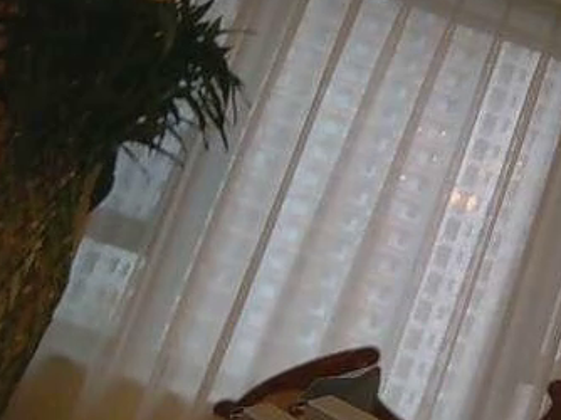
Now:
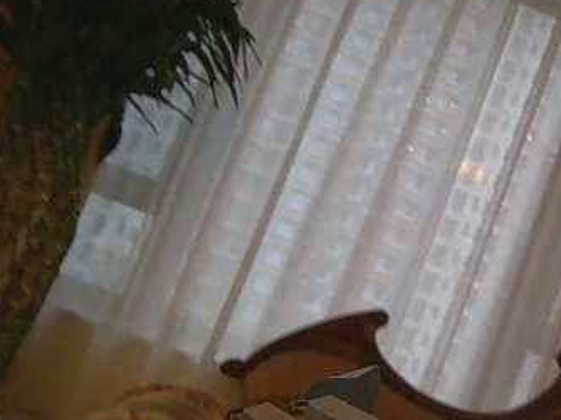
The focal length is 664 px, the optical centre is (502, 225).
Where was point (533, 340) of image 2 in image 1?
[525, 370]
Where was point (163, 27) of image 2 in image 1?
[154, 76]
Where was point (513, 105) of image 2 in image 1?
[502, 132]
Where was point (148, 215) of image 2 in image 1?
[141, 256]
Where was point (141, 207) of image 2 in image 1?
[134, 249]
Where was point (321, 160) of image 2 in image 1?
[314, 192]
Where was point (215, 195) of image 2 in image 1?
[207, 235]
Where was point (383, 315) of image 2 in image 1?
[375, 351]
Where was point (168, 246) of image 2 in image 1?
[161, 286]
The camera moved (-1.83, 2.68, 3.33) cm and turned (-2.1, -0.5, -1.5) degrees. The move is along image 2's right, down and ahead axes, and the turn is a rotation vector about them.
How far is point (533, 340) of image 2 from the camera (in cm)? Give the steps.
Same point in image 1: (525, 370)
Lens distortion: small
Without the rotation = (525, 370) rotated by (2.1, 0.5, 1.5) degrees = (527, 345)
Disparity in x = 527 - 533 = -6 px, too small to triangulate
Depth by eye: about 247.4 cm
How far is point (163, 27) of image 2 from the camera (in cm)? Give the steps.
Same point in image 1: (154, 76)
Lens distortion: small
Without the rotation = (154, 76) rotated by (2.1, 0.5, 1.5) degrees = (163, 42)
Disparity in y = 42 - 27 = 15 px
Pixels from centre = 42 - 225 = -183 px
Depth = (focal length * move down - pixels from centre * move ahead) / disparity = (664 * 2.68 - (-183) * 3.33) / 15 = (1779.52 - (-609.39)) / 15 = 2388.91 / 15 = 159.3 cm
